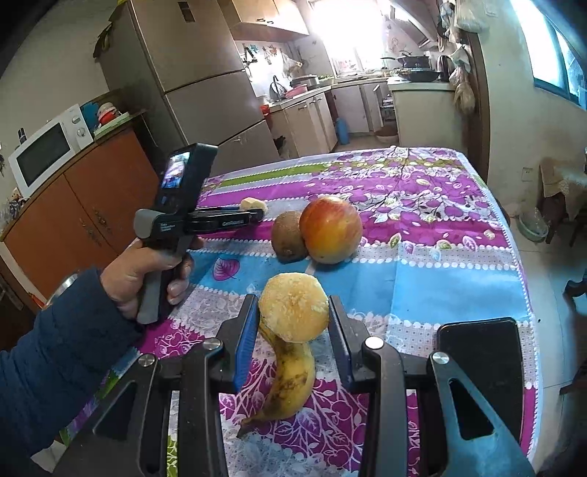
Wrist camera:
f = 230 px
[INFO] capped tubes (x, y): not in the image
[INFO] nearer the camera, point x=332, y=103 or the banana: the banana
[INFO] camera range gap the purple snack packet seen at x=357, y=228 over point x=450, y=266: no purple snack packet in this image
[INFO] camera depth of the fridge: 75.7 cm
